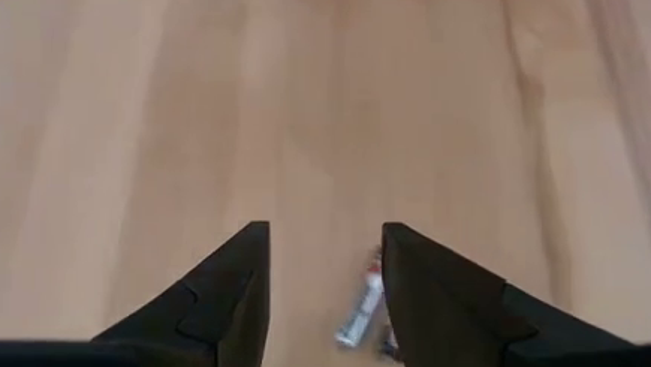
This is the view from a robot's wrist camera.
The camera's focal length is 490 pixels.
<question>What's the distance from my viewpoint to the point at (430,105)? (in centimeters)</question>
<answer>24 centimeters.</answer>
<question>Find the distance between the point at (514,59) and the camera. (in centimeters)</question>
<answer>That's 26 centimeters.</answer>
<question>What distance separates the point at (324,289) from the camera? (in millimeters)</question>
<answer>207 millimeters.</answer>
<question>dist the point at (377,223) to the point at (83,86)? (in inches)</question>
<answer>They're about 6 inches apart.</answer>
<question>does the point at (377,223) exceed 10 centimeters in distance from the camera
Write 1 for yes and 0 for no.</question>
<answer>1</answer>
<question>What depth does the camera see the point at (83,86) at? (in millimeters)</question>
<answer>239 millimeters.</answer>
